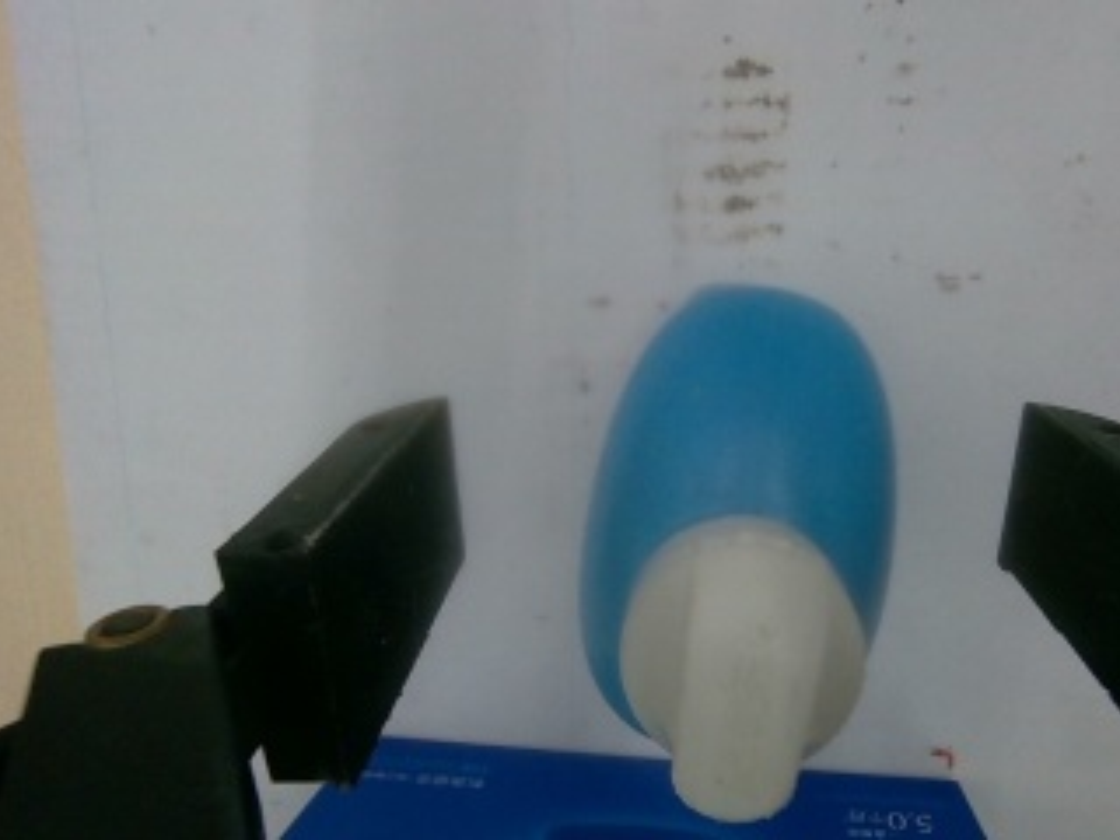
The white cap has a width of 3 centimetres.
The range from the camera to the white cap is 9 centimetres.
